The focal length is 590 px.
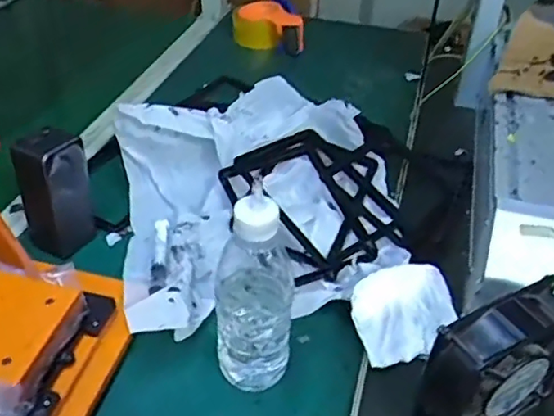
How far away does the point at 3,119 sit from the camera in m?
1.055

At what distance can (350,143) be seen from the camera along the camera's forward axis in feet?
2.270

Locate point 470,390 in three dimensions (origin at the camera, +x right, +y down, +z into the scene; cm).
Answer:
(14.2, 13.4, 44.4)

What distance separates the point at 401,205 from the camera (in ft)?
2.360

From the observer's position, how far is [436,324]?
548 millimetres

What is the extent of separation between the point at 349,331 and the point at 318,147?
23.1 cm

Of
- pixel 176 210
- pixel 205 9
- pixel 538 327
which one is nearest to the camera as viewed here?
pixel 538 327

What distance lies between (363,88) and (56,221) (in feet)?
1.883

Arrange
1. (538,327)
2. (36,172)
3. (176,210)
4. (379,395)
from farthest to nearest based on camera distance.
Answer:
(176,210), (36,172), (379,395), (538,327)

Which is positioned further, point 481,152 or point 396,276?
point 481,152

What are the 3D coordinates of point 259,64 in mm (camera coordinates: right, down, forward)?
(-31, -255, 1054)

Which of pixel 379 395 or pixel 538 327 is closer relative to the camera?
pixel 538 327

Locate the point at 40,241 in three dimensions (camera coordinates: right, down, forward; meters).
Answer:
(-0.250, 0.035, 0.621)

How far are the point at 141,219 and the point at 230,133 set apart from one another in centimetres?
14.0

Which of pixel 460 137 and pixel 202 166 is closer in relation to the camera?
pixel 202 166

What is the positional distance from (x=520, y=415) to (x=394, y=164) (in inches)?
13.67

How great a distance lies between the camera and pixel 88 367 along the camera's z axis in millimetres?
495

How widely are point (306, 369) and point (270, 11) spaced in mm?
707

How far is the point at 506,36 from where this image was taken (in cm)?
79.8

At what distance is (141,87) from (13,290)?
1.641 ft

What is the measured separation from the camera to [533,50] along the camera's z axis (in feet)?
2.420

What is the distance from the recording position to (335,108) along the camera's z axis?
0.678 m

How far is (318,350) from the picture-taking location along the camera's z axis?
1.845ft
